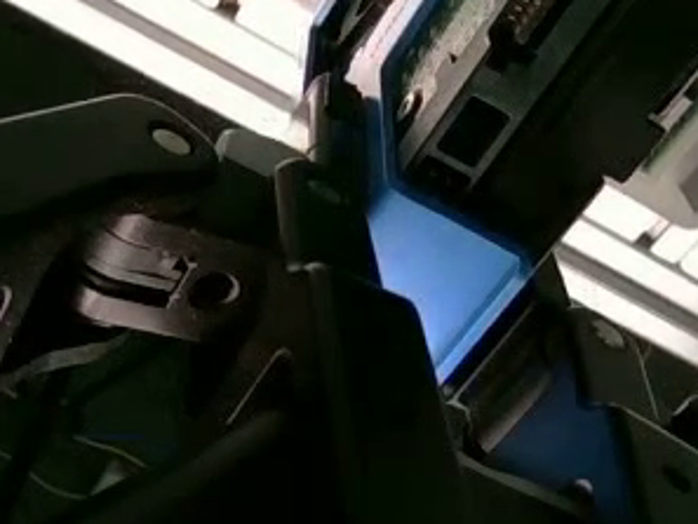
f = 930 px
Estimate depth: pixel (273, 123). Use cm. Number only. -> 37.2
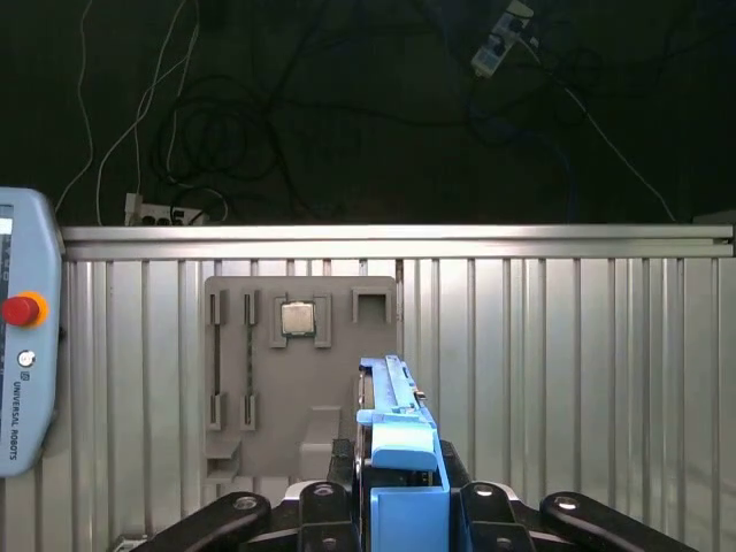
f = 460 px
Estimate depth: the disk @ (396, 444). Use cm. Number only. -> 12.8
